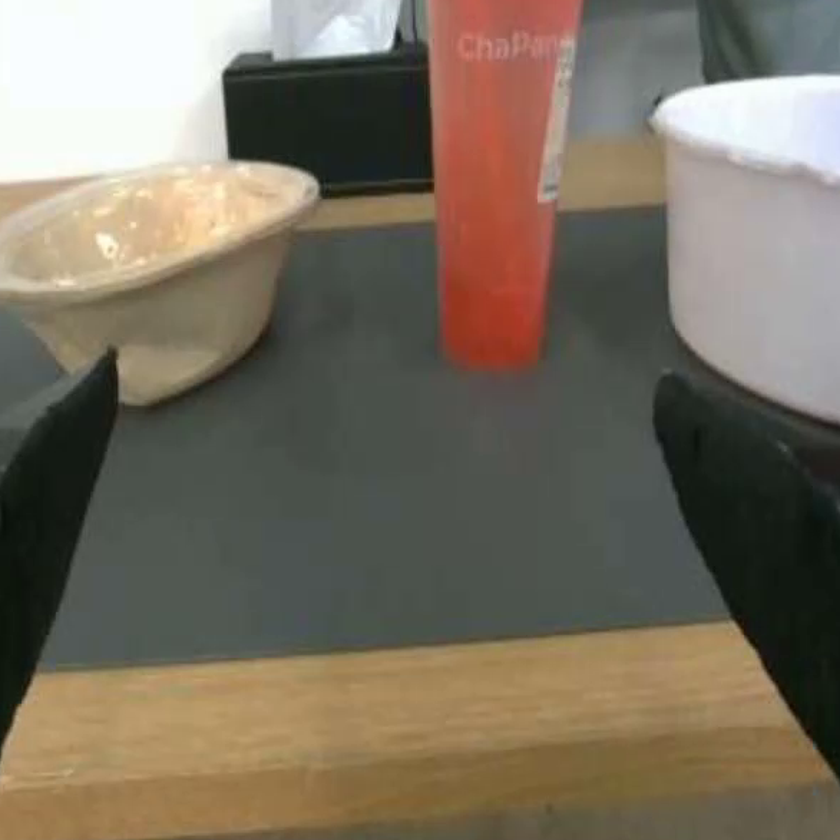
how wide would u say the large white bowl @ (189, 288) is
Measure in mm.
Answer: 140 millimeters
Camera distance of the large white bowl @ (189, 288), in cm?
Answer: 33.3 centimeters
